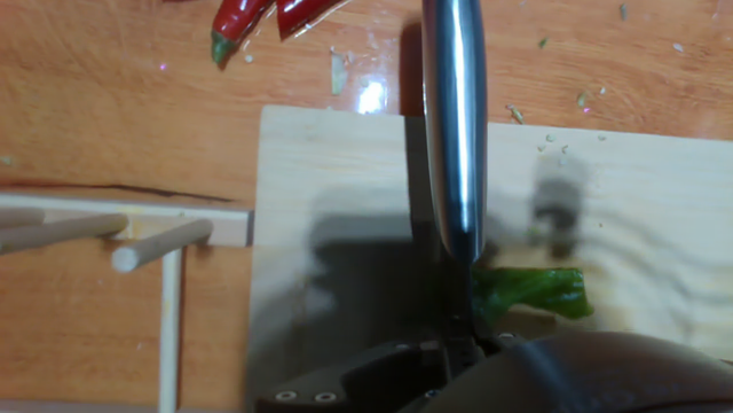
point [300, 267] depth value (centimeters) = 27.0
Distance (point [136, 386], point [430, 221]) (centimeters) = 18.7
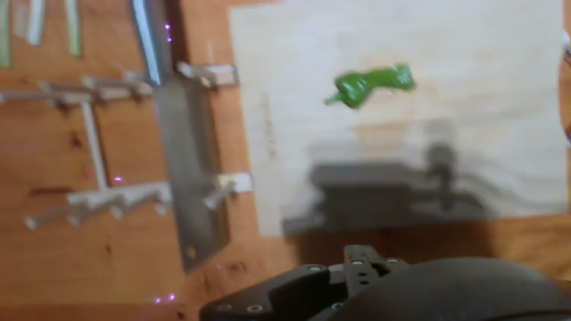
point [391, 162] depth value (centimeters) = 43.3
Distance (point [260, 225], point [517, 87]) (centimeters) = 30.6
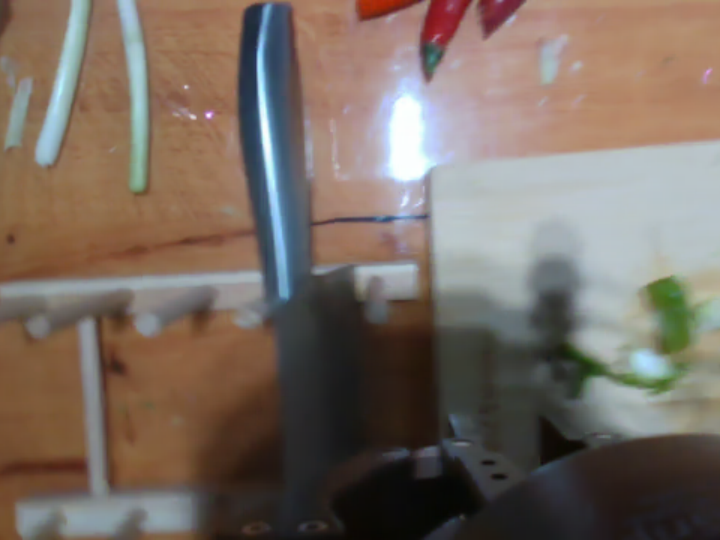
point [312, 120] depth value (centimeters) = 35.7
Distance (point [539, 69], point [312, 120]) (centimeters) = 12.1
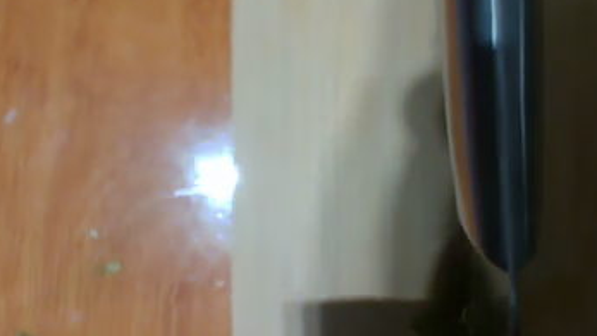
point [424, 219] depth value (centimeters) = 25.2
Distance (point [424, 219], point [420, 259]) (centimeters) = 1.3
